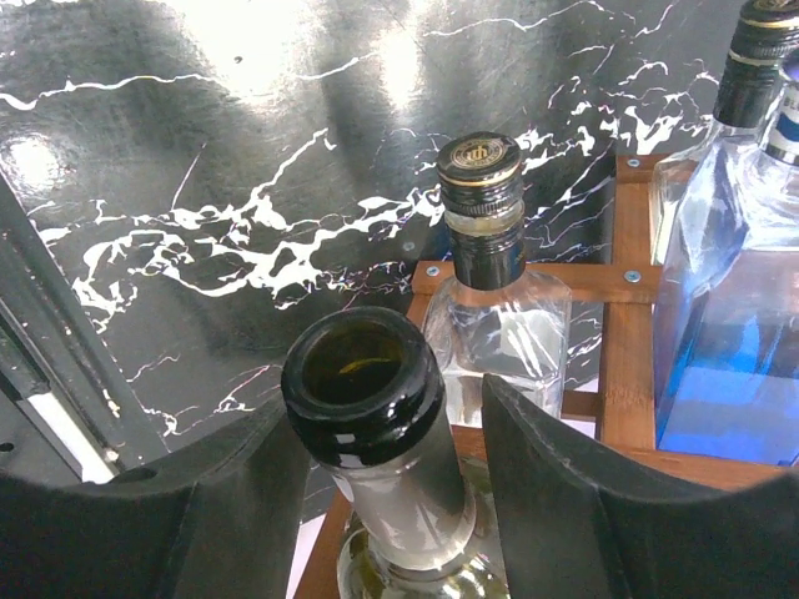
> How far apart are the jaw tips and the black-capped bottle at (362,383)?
3.7cm
